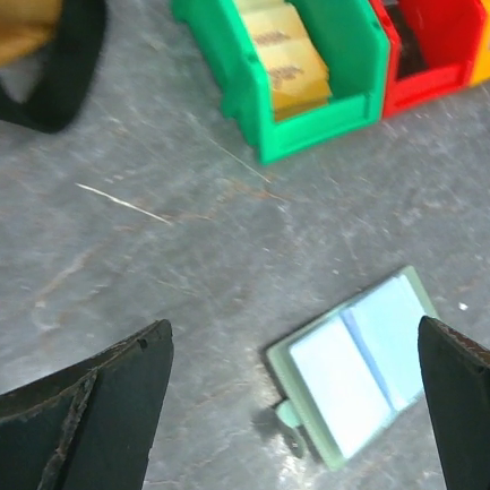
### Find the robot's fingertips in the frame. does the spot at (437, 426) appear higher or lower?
Lower

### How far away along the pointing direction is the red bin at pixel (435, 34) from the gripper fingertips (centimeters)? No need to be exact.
Approx. 37 cm

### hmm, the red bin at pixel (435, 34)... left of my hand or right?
Right

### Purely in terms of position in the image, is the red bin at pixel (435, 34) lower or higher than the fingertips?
Higher

